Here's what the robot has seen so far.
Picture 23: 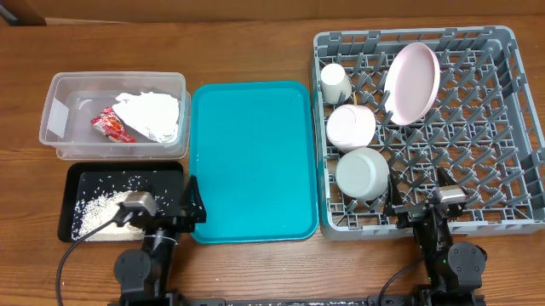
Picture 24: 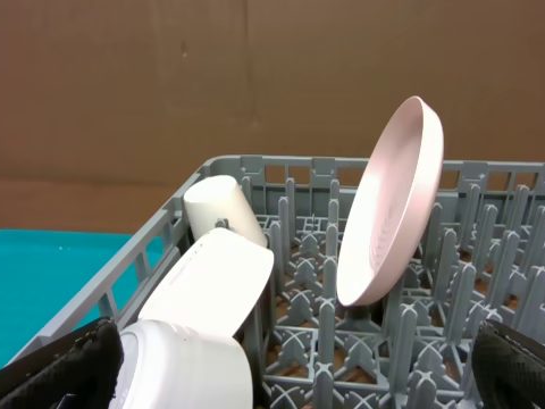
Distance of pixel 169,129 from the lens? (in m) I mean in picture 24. 0.640 m
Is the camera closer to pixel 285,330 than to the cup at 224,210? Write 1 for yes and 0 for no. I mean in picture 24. 1
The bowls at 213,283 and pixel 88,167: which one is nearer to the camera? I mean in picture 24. The bowls at 213,283
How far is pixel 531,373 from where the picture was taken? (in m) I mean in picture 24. 0.069 m
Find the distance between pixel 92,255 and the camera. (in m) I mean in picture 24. 0.483 m
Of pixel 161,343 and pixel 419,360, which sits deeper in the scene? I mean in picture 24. Pixel 419,360
